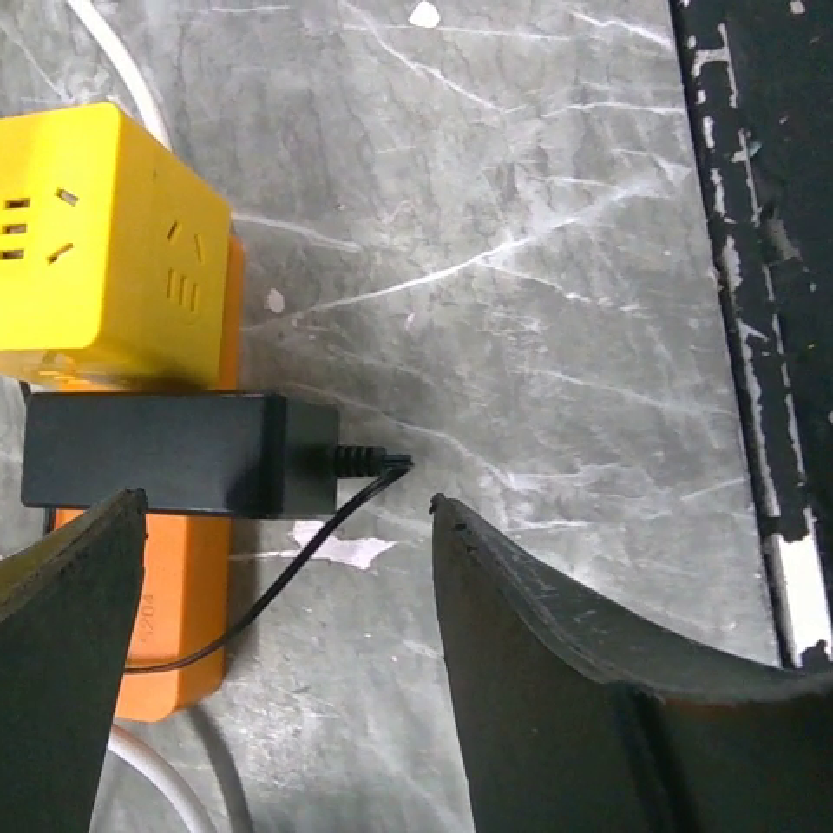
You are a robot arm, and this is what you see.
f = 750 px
To move the view from the black adapter brick at [224, 452] over to the yellow cube at [72, 229], should the camera pan right or left? -> left
Moving from the black adapter brick at [224, 452] to the yellow cube at [72, 229], does the horizontal pixel coordinate increase? -> no
